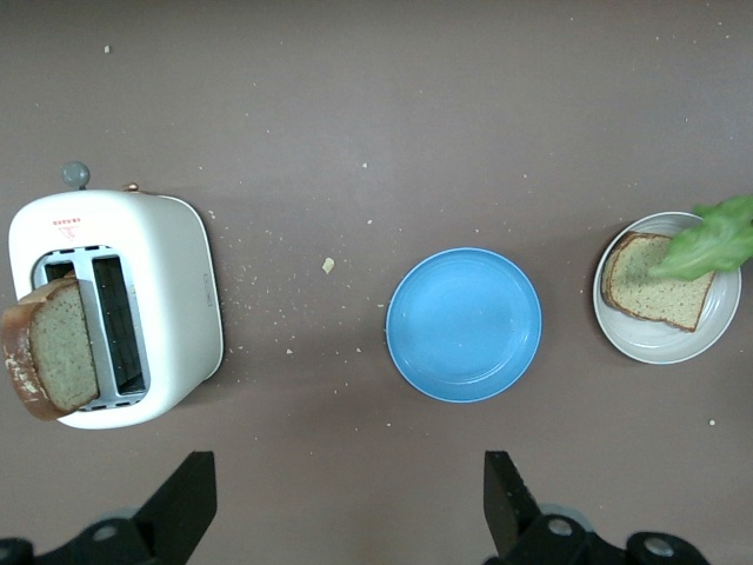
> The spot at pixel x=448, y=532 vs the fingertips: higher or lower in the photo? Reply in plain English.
In the photo, the spot at pixel x=448, y=532 appears lower than the fingertips.
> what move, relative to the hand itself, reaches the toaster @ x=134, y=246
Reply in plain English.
The fingertips need to go 21.2 centimeters left, 7.8 centimeters up and 25.2 centimeters forward.
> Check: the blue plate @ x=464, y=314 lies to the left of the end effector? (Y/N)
N
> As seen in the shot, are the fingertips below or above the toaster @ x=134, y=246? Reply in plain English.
The fingertips appear below the toaster @ x=134, y=246 in the shot.
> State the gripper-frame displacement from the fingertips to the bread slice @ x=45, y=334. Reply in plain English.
Approximately 25.6 centimeters left, 0.8 centimeters up and 19.5 centimeters forward.
